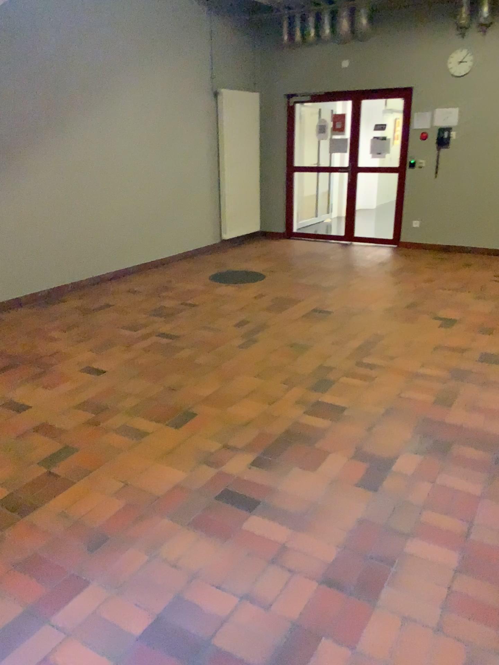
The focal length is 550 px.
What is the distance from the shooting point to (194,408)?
328 cm

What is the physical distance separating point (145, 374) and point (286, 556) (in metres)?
1.94

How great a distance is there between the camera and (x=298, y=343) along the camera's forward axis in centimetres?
430

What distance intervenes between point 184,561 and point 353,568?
0.63m

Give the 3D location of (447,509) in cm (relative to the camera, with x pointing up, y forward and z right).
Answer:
(-78, 235, 85)

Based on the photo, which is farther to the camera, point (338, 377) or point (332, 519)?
point (338, 377)

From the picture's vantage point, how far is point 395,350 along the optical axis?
4.12m

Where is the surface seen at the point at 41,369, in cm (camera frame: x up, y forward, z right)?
(-31, 388, -146)

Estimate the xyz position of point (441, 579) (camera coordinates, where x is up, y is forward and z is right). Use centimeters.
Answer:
(-91, 198, 69)

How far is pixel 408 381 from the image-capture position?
142 inches

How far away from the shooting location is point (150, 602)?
189 centimetres

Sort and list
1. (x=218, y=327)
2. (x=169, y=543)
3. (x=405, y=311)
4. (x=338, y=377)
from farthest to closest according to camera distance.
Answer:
(x=405, y=311) > (x=218, y=327) > (x=338, y=377) > (x=169, y=543)

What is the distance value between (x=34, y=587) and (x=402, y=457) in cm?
175

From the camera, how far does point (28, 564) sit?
2.07m

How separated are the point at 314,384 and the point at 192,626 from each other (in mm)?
1980

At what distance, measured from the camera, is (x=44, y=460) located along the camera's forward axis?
2758 millimetres

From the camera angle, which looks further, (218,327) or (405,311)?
(405,311)

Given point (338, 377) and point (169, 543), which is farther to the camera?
point (338, 377)

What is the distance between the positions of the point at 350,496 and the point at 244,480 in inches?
19.4

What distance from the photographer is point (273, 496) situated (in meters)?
2.46

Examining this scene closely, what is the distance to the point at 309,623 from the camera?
1.80m

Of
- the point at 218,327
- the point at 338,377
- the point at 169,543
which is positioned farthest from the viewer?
the point at 218,327

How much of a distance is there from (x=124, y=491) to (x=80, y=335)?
7.53 ft
